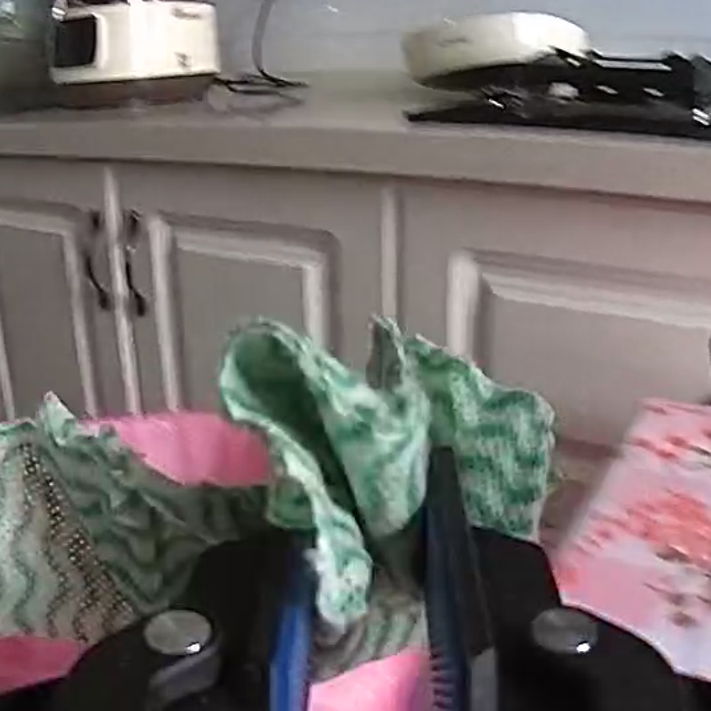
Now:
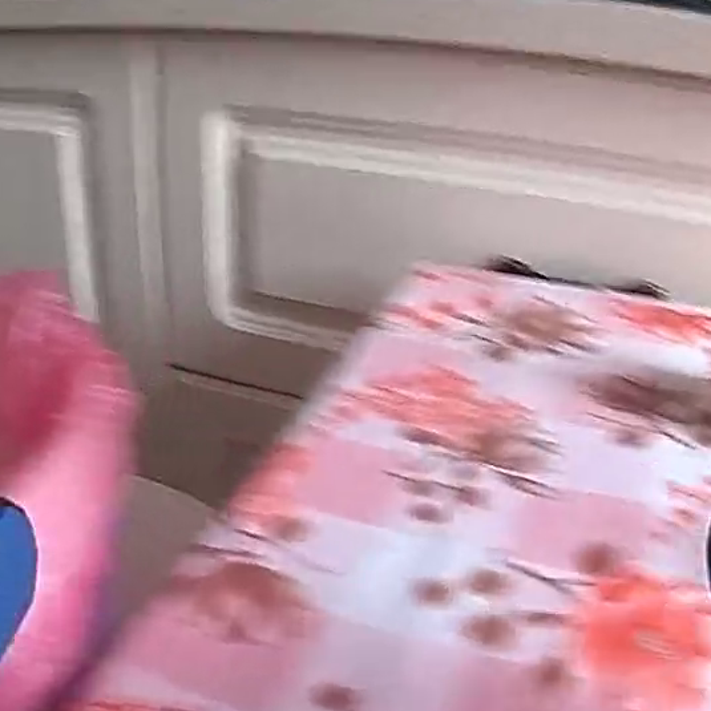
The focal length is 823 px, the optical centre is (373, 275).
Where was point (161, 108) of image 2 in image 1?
[401, 248]
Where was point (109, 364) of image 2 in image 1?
hidden
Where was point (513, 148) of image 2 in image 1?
out of view
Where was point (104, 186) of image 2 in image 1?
[343, 318]
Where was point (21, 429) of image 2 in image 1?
hidden
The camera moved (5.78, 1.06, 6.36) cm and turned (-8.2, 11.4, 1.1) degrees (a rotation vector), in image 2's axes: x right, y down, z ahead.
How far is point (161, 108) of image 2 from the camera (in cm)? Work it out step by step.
Same point in image 1: (401, 248)
Lens distortion: too large to triangulate
Depth ≈ 67.4 cm
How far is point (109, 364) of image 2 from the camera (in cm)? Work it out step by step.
Same point in image 1: hidden, so can't triangulate
Depth ≈ 31.7 cm
